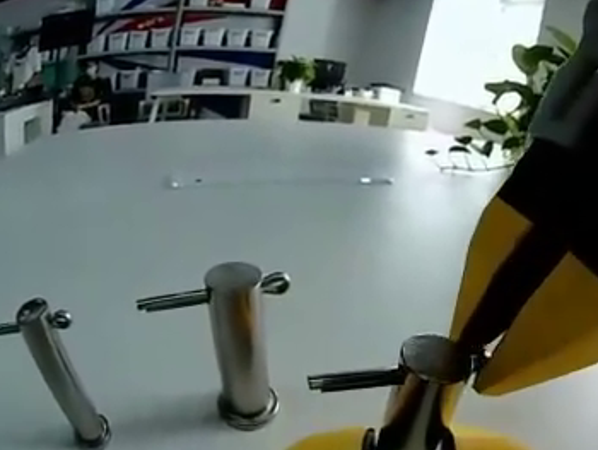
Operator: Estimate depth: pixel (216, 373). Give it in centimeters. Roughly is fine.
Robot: 16 cm.
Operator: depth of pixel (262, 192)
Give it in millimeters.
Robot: 402 mm.
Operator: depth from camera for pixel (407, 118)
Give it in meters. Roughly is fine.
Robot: 3.21 m.
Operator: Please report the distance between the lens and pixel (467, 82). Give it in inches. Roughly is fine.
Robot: 125 in.
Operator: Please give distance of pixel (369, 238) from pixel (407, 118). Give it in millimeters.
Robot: 3217 mm.
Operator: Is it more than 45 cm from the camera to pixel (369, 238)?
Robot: No.
